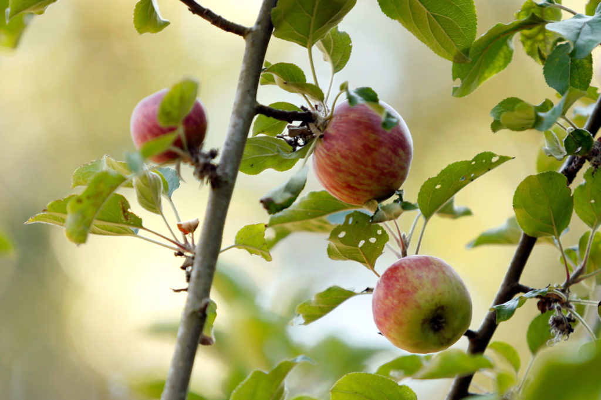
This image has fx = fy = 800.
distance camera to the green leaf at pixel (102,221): 51.2 cm
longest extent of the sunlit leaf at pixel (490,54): 7.5 cm
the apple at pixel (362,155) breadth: 6.9 cm
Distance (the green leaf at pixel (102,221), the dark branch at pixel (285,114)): 13.9 cm
